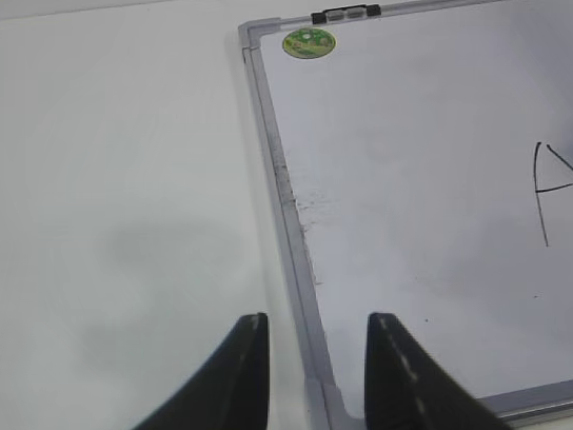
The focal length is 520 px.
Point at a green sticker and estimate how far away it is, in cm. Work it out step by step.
Pixel: (305, 42)
Opposite edges: (283, 43), (335, 43)
Size in the image = 335 − 283 = 52 px
Physical size ≈ 5.3 cm
Depth = focal length × physical size / size in the image = 520 × 5.3 / 52 = 53.0 cm
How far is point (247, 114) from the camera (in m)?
0.474
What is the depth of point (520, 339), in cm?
31.9
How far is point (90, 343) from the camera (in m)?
0.335
